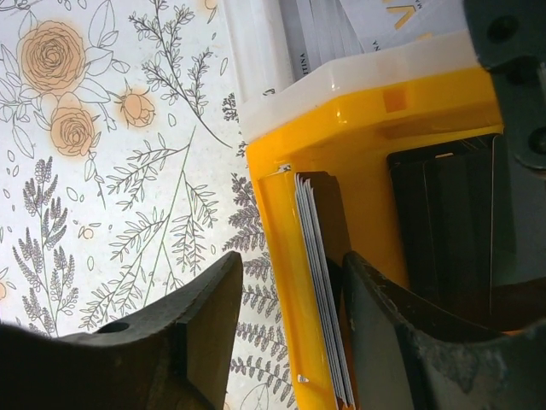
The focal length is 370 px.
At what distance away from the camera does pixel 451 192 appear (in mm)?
166

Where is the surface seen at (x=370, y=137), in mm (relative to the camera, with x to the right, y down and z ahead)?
(36, -24, 133)

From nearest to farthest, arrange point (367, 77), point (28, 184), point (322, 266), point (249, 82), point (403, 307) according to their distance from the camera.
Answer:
point (403, 307), point (367, 77), point (322, 266), point (249, 82), point (28, 184)

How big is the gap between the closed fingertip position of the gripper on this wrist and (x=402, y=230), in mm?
57

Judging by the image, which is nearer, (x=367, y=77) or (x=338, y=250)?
(x=367, y=77)

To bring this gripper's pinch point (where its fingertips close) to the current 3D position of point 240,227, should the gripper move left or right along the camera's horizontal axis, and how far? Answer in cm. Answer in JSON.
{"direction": "left", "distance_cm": 2.5}

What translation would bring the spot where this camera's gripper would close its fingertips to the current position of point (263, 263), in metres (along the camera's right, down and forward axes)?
(-0.013, 0.011, 0.045)

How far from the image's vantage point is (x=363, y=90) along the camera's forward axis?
0.343 ft

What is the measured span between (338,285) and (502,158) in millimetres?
99

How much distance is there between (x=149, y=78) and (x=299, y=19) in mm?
84

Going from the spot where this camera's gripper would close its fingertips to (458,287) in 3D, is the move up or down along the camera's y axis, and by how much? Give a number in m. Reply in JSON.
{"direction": "down", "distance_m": 0.019}

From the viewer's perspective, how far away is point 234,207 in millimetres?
195

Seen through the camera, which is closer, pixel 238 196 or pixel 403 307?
pixel 403 307

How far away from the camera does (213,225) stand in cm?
19.7

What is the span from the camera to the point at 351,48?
18.0cm

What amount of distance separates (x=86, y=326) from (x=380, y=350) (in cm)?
19.2

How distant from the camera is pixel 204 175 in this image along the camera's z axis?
19.7 centimetres

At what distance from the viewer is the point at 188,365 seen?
2.75 inches

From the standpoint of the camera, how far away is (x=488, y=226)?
164 mm

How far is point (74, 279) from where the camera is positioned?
8.38 inches

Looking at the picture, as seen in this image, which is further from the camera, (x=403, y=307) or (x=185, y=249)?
(x=185, y=249)

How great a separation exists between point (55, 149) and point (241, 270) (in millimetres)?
144

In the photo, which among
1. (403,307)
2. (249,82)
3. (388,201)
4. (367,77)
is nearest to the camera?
(403,307)

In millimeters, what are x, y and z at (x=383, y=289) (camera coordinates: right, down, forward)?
(29, 22, 94)

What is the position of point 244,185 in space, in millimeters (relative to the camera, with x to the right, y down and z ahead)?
(-15, -10, 194)

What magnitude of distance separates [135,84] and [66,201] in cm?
7.5

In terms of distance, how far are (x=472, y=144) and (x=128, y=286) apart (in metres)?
0.190
